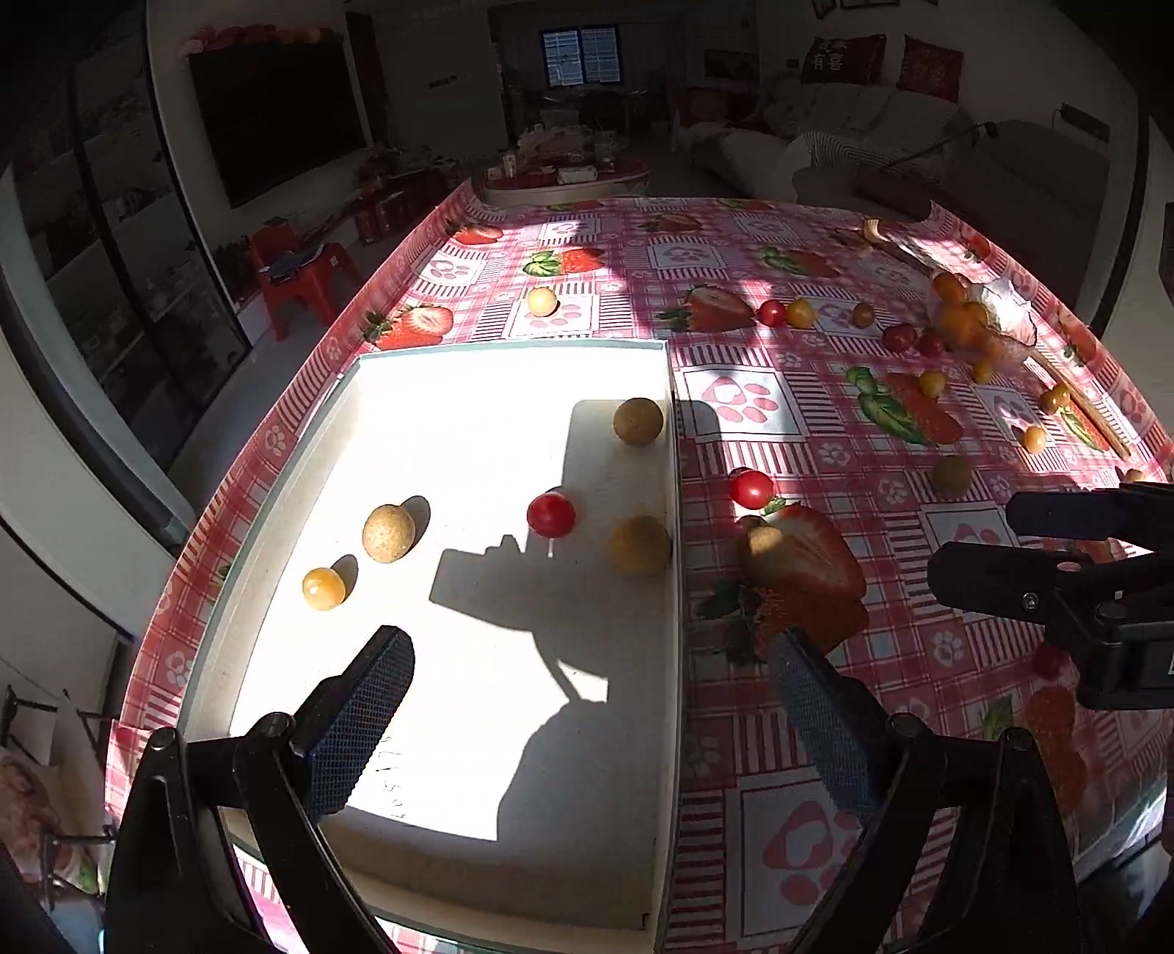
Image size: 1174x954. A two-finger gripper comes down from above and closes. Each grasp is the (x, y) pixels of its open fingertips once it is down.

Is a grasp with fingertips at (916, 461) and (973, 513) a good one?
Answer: Yes

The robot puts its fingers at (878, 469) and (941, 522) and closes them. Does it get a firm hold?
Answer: No

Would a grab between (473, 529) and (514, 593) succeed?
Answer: No

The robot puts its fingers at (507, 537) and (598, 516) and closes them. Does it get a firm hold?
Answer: Yes

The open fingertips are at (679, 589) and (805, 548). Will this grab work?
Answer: No

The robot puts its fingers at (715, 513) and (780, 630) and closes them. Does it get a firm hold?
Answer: Yes

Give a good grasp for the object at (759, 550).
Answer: [[712, 540], [805, 586]]

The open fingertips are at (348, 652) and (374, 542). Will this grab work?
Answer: No

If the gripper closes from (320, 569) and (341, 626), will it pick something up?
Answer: Yes

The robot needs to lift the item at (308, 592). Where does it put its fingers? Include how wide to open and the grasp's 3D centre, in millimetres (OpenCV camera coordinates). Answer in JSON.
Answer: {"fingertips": [[320, 652], [341, 545]], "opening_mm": 58, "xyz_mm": [-126, 45, 188]}

